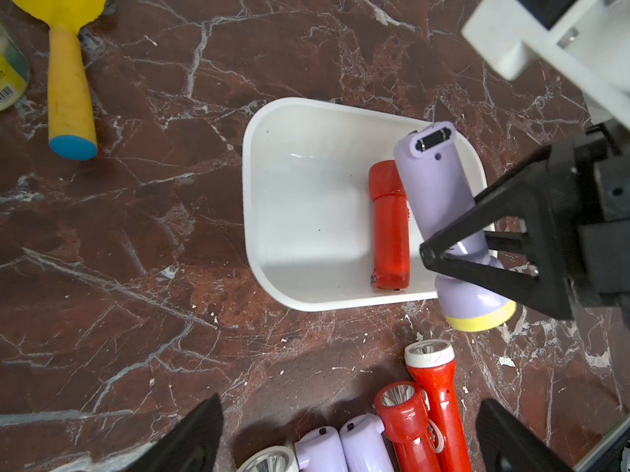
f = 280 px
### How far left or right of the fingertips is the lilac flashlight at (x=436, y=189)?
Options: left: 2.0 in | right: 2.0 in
right: 2.0 in

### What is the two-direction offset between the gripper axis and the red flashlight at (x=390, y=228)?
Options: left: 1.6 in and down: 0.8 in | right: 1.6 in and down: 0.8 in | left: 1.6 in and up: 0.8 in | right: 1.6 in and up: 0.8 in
right: 1.6 in and down: 0.8 in

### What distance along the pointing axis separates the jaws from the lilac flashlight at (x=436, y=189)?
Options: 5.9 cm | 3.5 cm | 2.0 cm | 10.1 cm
10.1 cm

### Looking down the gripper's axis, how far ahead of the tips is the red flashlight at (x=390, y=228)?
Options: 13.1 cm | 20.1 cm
20.1 cm

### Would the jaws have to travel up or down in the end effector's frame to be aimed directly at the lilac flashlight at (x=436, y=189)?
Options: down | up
up

